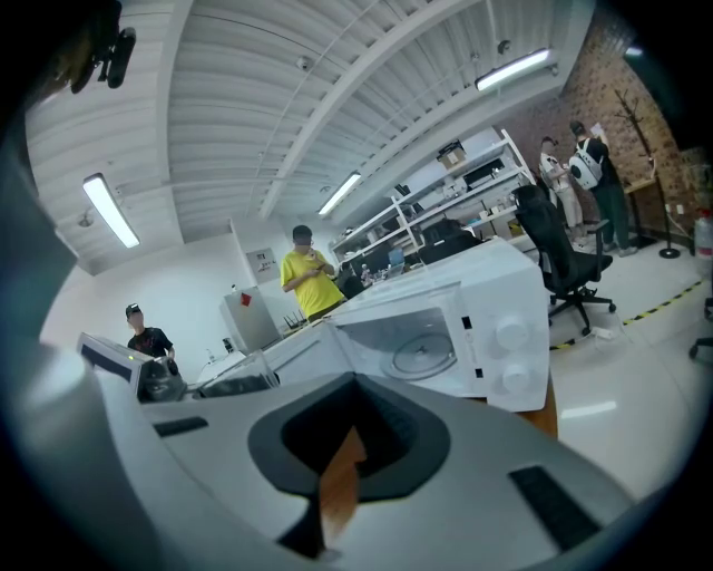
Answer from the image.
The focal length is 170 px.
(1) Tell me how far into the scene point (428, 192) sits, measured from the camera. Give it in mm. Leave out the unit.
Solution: 2594
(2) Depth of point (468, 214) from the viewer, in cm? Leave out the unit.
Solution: 332.5
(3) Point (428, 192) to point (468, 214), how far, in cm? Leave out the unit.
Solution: 152.8
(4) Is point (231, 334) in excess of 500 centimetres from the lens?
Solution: No
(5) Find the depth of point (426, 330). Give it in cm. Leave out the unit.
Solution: 51.9
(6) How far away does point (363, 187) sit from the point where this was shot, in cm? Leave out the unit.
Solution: 345.5
